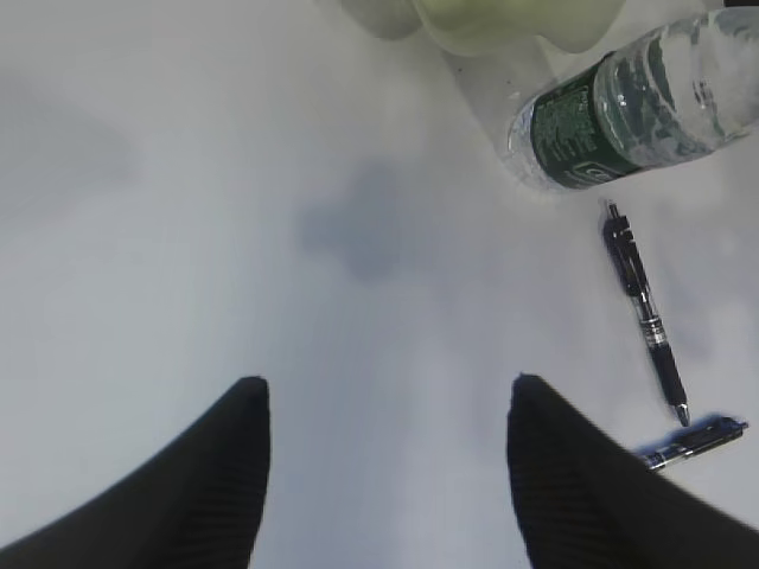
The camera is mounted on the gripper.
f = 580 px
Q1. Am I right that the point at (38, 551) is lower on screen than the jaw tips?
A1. Yes.

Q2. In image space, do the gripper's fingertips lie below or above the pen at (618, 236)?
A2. Below.

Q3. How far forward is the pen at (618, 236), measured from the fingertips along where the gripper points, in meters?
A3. About 0.243 m.

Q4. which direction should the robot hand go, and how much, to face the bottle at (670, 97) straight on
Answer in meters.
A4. Right by 0.117 m, up by 0.050 m.

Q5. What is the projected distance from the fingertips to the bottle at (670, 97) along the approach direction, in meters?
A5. About 0.152 m.

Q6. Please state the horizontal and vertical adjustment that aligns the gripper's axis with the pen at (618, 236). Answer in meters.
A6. Right by 0.143 m, down by 0.040 m.

